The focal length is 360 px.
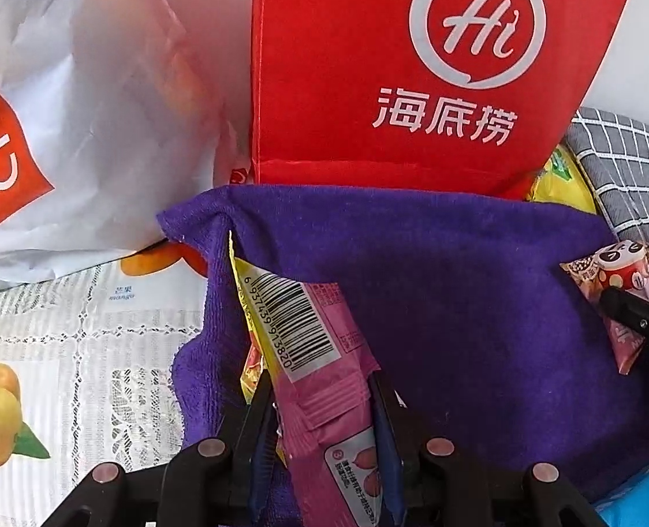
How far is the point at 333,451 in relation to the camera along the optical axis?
85 millimetres

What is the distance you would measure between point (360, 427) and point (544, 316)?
19.3 cm

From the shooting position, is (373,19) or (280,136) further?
(280,136)

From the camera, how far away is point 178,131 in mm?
169

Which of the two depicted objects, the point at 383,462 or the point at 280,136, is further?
the point at 280,136

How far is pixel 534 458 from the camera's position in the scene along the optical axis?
0.154 metres

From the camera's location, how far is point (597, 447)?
0.515 feet

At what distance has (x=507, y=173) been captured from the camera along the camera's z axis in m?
0.233

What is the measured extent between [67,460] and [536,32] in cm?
33.9

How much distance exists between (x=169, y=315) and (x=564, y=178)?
334 mm

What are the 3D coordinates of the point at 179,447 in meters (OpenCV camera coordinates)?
(-0.068, 0.085, 0.140)

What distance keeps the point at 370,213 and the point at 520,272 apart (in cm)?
12.3

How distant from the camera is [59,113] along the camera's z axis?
0.106 metres

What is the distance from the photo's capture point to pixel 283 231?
212 millimetres

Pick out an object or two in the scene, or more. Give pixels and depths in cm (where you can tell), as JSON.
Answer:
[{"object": "magenta snack packet", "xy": [324, 391], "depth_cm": 9.3}, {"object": "white Miniso bag", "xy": [12, 91]}, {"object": "fruit-print tablecloth", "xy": [41, 351], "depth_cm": 15.5}, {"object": "purple towel", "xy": [445, 293], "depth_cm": 21.6}, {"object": "red paper bag", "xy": [416, 33], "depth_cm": 14.7}]

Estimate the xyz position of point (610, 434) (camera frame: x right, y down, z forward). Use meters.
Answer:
(0.198, 0.112, 0.162)

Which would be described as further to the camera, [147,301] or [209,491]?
[147,301]

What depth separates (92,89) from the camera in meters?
0.109
